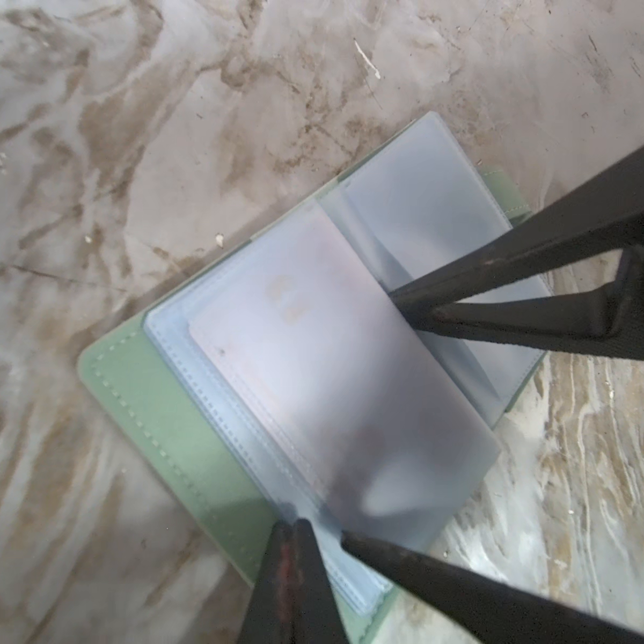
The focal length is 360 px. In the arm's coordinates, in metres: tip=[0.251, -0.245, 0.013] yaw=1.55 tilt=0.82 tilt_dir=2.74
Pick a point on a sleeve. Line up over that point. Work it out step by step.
Sleeve: pixel (344, 580)
Spot straight below the gripper: (277, 544)
Gap right in the image: about 0.017 m
Gap up in the image: about -0.009 m
Image right, in the arm's axes = (cos(yaw), sin(yaw)) = (cos(1.55), sin(1.55)) = (0.021, 1.000)
Image up, in the arm's axes = (-sin(yaw), cos(yaw)) = (-1.000, 0.021)
Move = gap right * image right + gap up * image up = 0.017 * (0.021, 1.000) + (-0.009) * (-1.000, 0.021) = (0.009, 0.017) m
Target = tip + move = (0.251, -0.245) + (0.009, 0.017) = (0.260, -0.228) m
Length of the move = sqrt(0.009^2 + 0.017^2) = 0.019 m
Lined up before moving (within 0.02 m)? 0.019 < 0.02, so yes
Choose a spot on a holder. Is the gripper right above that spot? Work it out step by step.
Holder: pixel (173, 412)
Spot straight below the gripper: (277, 544)
Gap right in the image: about -0.031 m
Gap up in the image: about 0.031 m
Image right, in the arm's axes = (cos(yaw), sin(yaw)) = (cos(1.55), sin(1.55)) = (0.021, 1.000)
Image up, in the arm's axes = (-sin(yaw), cos(yaw)) = (-1.000, 0.021)
Move = gap right * image right + gap up * image up = -0.031 * (0.021, 1.000) + 0.031 * (-1.000, 0.021) = (-0.032, -0.030) m
Target = tip + move = (0.251, -0.245) + (-0.032, -0.030) = (0.219, -0.275) m
Length of the move = sqrt((-0.032)^2 + (-0.030)^2) = 0.044 m
Lined up (within 0.02 m)? 0.044 >= 0.02, so no
